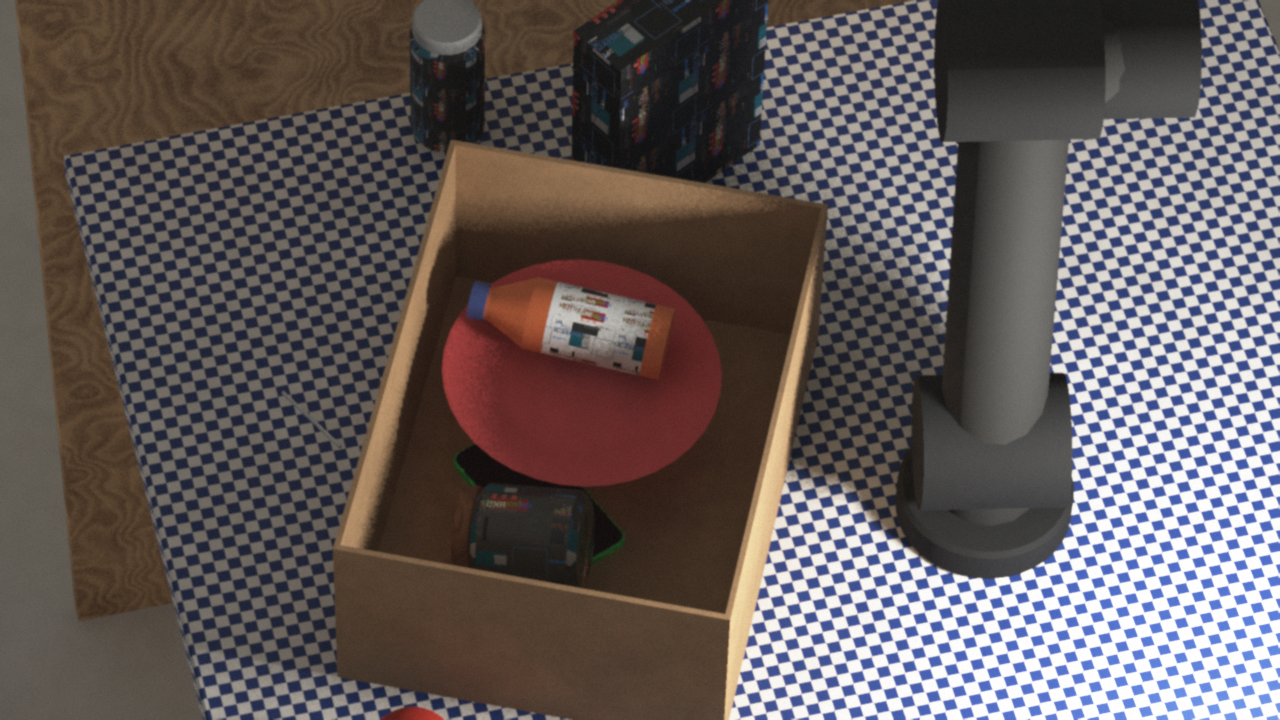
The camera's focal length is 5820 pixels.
Question: How far does the camera sit from the spot at (x=1258, y=554)? Give it in cm. Roughly is fine.
Answer: 454 cm

Question: Say the depth of the plate at (x=582, y=400). Give it in cm. Roughly is fine.
Answer: 452 cm

Question: what depth is the bottle at (x=578, y=323) at
Give it in cm. Roughly is fine.
Answer: 449 cm

Question: Roughly how far is the spot at (x=689, y=367) from the bottle at (x=578, y=323) in the actual scene? Give it in cm. Roughly is fine.
Answer: 10 cm

